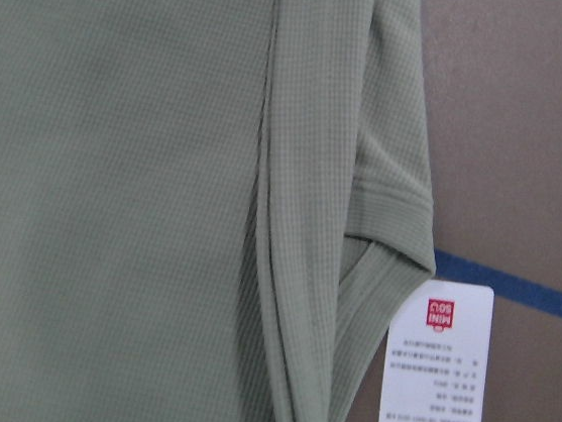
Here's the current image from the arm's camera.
<question>how far away is the surface at (366, 379) from the camera in this shot
Give it in centimetres. A rough figure will do. Use a full sentence.</question>
<answer>The surface at (366, 379) sits 18 cm from the camera.</answer>
<question>Find the distance between the surface at (337, 346) and the camera. Give it in centimetres. A rough figure will do. Use a full sentence.</question>
<answer>The z-distance from the camera to the surface at (337, 346) is 18 cm.</answer>
<question>Camera distance of the surface at (364, 16) in centimetres? A rough figure will do. Use a full sentence.</question>
<answer>The surface at (364, 16) has a depth from the camera of 19 cm.</answer>
